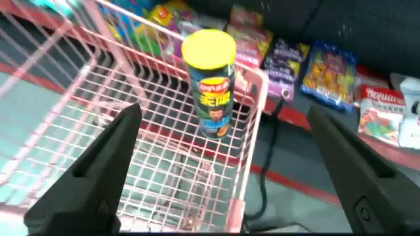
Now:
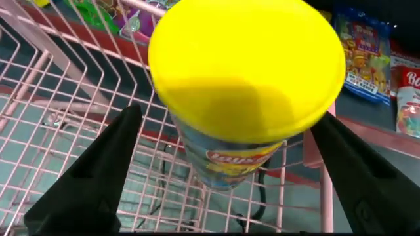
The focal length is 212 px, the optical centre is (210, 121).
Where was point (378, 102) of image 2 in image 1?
[342, 109]
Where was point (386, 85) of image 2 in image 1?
[349, 96]
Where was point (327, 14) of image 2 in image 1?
[307, 47]
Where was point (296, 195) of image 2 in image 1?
[296, 201]
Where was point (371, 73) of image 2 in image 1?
[336, 87]
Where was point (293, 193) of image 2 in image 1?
[292, 199]
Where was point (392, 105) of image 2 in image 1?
[356, 112]
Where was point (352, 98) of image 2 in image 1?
[322, 105]
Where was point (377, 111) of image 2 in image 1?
[343, 116]
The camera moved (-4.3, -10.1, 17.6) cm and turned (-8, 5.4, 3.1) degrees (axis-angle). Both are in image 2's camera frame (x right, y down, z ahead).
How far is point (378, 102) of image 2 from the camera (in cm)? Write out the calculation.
Match in image 1: (342, 109)
Lens distortion: small
With the camera's turn undone = (342, 109) rotated by (8, -5.4, -3.1) degrees = (316, 74)
Disparity in x = 316 - 378 = -62 px
Pixels from centre = 316 - 210 = 106 px
Depth = (focal length * move right - pixels from centre * move ahead) / disparity = (212 * (-4.3) - 106 * 17.6) / (-62) = (-911.6 - 1865.6) / (-62) = -2777.2 / (-62) = 44.8 cm
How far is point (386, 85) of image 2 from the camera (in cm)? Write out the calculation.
Match in image 1: (349, 96)
Lens distortion: small
With the camera's turn undone = (349, 96) rotated by (8, -5.4, -3.1) degrees = (323, 61)
Disparity in x = 323 - 386 = -63 px
Pixels from centre = 323 - 210 = 113 px
Depth = (focal length * move right - pixels from centre * move ahead) / disparity = (212 * (-4.3) - 113 * 17.6) / (-63) = (-911.6 - 1988.8) / (-63) = -2900.4 / (-63) = 46.0 cm
